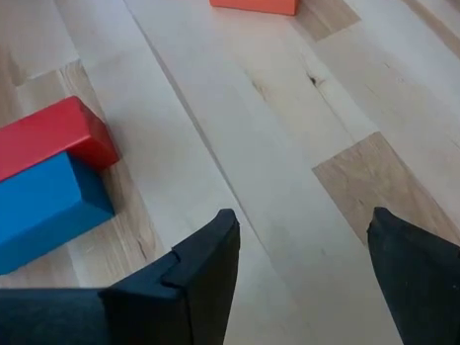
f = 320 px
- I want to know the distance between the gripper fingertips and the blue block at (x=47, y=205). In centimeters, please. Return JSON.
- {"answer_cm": 11.5}
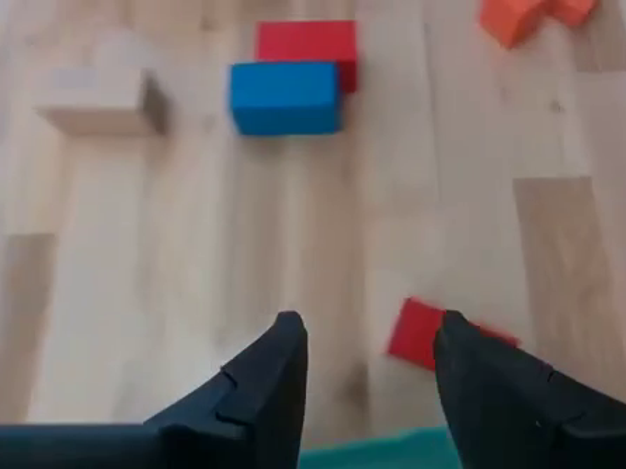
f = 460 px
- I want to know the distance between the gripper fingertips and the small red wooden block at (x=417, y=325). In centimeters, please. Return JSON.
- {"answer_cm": 12.2}
